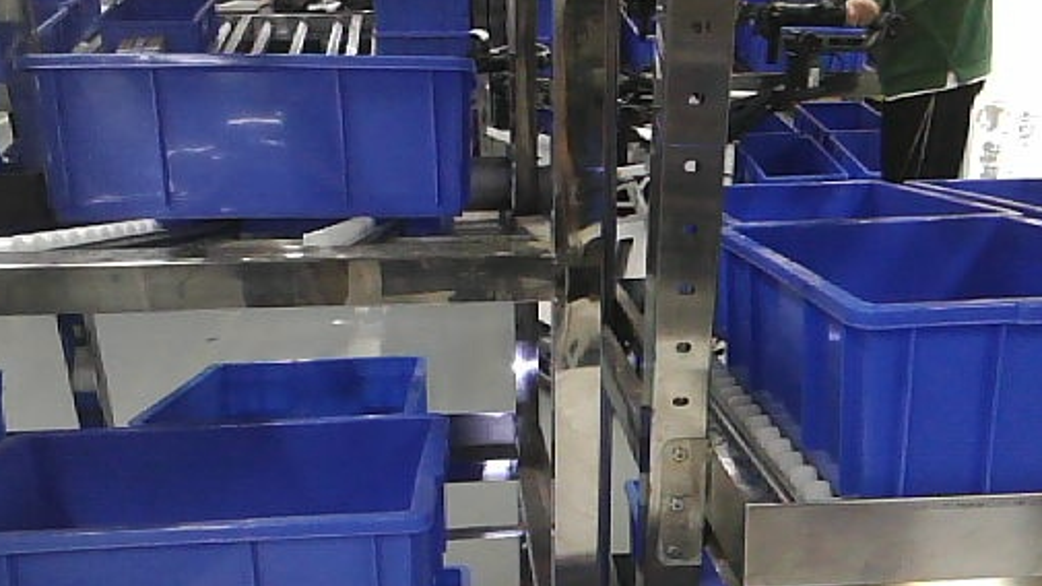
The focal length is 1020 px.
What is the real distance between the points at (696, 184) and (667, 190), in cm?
2.3
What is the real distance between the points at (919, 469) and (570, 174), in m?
0.343
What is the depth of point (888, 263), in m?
1.173
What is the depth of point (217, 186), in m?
1.128
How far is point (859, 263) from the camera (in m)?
1.165
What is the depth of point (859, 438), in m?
0.769
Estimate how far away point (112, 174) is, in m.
1.106
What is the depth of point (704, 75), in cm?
73.7
